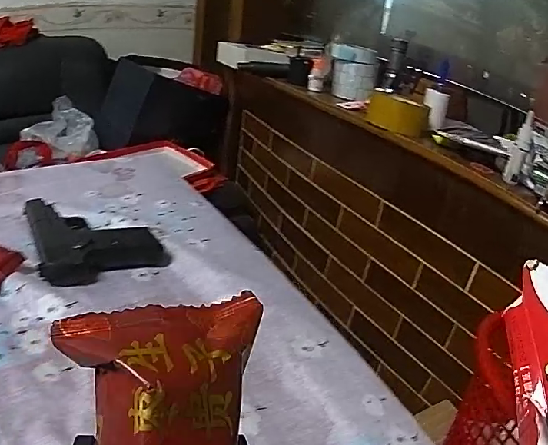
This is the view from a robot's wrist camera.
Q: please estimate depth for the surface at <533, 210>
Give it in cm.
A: Its depth is about 56.9 cm.
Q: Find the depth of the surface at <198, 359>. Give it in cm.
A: Approximately 9.4 cm.
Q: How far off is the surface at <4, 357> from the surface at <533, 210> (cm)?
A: Estimated: 62.2 cm.
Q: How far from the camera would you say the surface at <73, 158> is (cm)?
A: Looks like 113.3 cm.
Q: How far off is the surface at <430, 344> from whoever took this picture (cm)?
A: Roughly 73.6 cm from the viewpoint.
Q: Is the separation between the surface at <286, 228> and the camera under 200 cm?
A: yes
